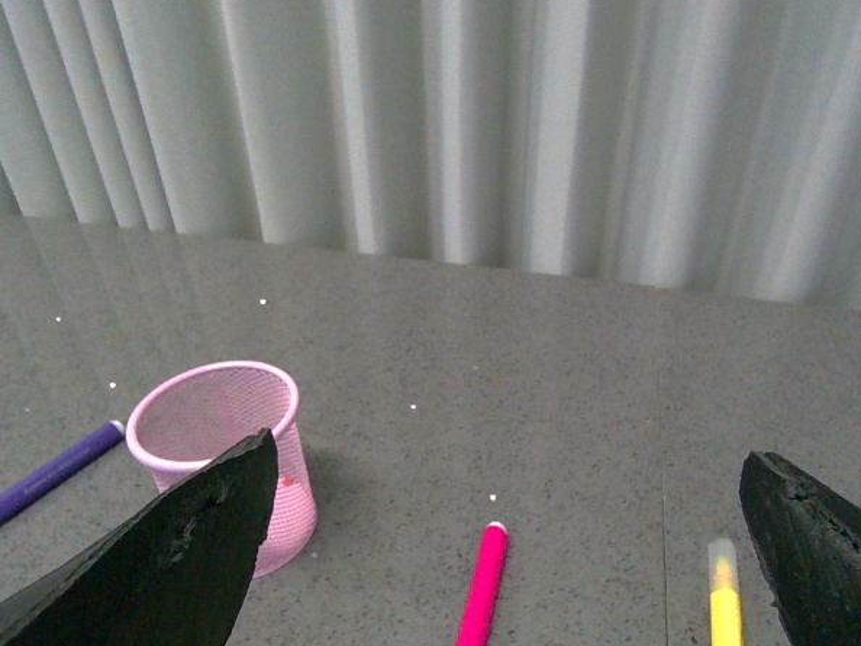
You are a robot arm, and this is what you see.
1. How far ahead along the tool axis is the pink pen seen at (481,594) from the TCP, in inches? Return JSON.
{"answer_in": 4.9}
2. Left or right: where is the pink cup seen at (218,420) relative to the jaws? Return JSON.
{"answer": "left"}
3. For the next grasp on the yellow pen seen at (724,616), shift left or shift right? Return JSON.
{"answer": "right"}
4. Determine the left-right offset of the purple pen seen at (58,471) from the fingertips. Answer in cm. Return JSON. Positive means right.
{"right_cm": -28.9}
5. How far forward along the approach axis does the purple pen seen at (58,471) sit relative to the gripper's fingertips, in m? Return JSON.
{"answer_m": 0.218}
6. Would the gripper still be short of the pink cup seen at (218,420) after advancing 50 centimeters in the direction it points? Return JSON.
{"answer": false}
